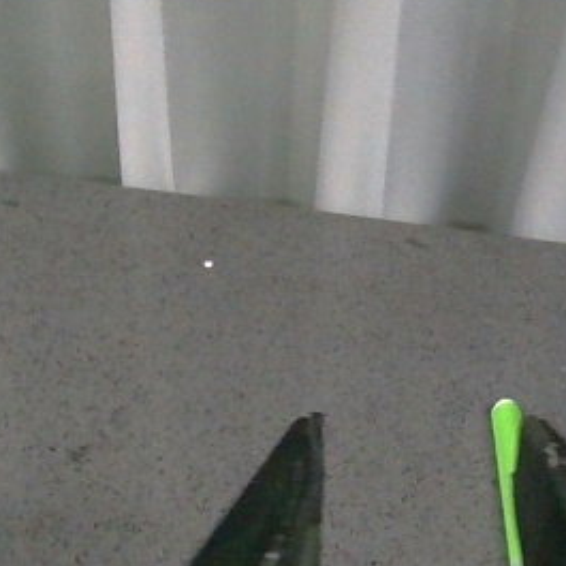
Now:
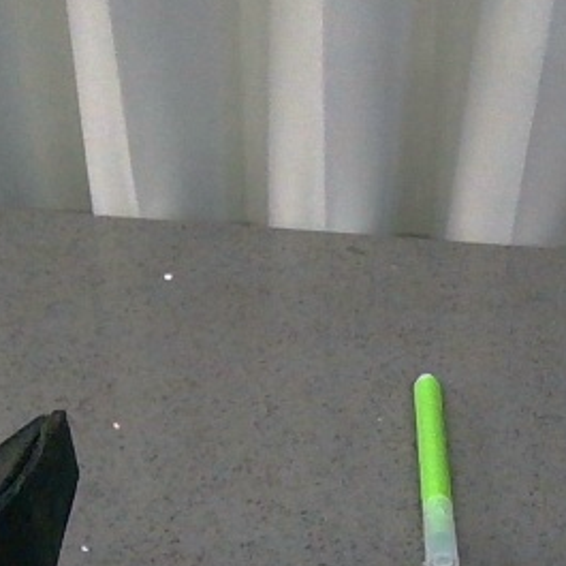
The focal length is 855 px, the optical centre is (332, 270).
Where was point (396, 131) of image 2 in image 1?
[468, 113]
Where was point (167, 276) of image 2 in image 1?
[207, 263]
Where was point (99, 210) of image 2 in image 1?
[129, 181]
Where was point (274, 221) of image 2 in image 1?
[322, 203]
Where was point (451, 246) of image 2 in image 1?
[520, 244]
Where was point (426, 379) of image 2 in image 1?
[505, 404]
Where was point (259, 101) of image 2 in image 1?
[316, 70]
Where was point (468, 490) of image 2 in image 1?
hidden
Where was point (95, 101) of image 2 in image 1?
[133, 61]
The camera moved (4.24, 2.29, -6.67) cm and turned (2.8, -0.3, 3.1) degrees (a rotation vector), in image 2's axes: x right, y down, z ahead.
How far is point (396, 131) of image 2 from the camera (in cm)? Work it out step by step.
In image 1: (468, 113)
Lens distortion: small
Without the rotation = (468, 113) rotated by (-2.8, 0.3, -3.1) degrees = (464, 149)
Disparity in x = 464 - 396 = 68 px
Pixels from centre = 464 - 332 = 132 px
Depth = (focal length * move right - pixels from centre * move ahead) / disparity = (855 * 4.24 - 132 * (-6.67)) / 68 = (3625.2 - (-880.44)) / 68 = 4505.64 / 68 = 66.3 cm
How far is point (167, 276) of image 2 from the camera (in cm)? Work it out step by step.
In image 1: (207, 263)
Lens distortion: small
Without the rotation = (207, 263) rotated by (-2.8, 0.3, -3.1) degrees = (212, 311)
Disparity in x = 212 - 167 = 45 px
Pixels from centre = 212 - 332 = -120 px
Depth = (focal length * move right - pixels from centre * move ahead) / disparity = (855 * 4.24 - (-120) * (-6.67)) / 45 = (3625.2 - 800.4) / 45 = 2824.8 / 45 = 62.8 cm
